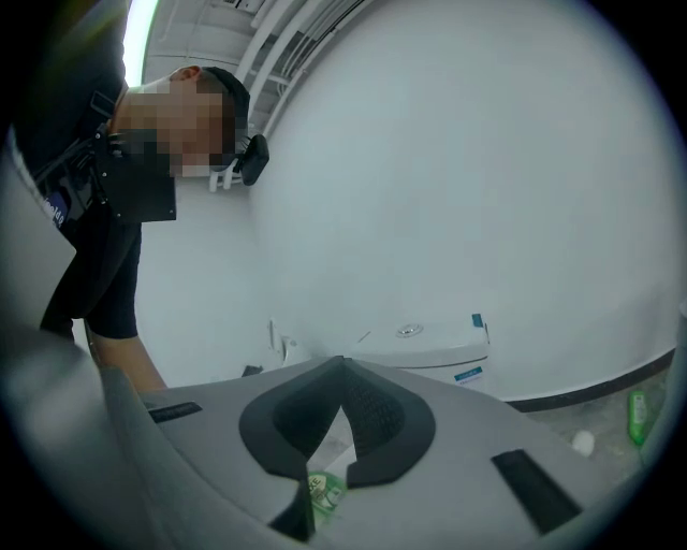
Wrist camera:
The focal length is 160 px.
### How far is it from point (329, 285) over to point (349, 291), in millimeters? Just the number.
205

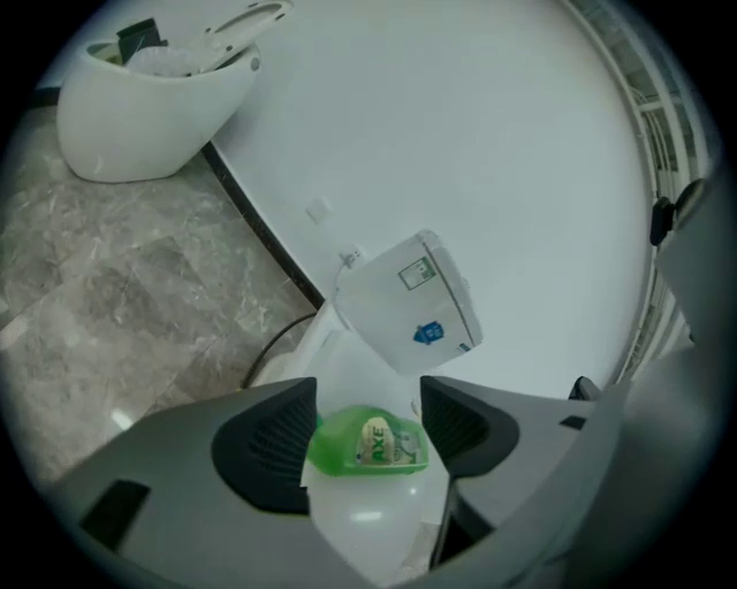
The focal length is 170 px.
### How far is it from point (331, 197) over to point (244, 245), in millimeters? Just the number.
522

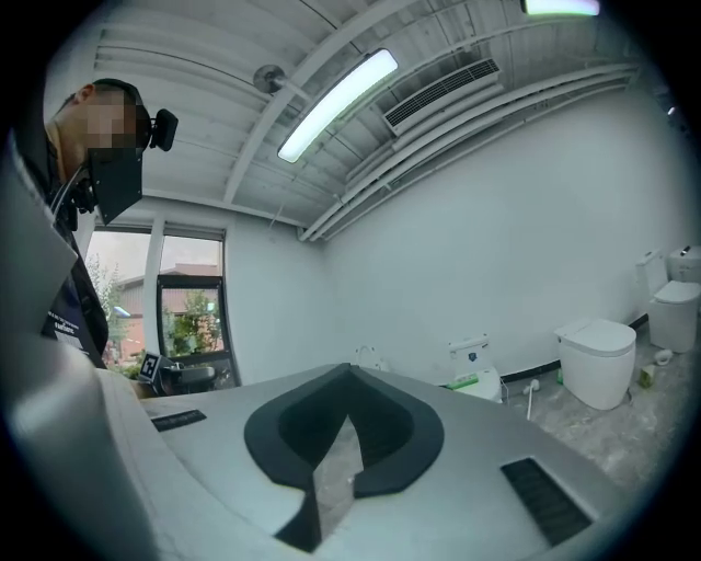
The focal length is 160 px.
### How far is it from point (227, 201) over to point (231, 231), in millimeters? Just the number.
483

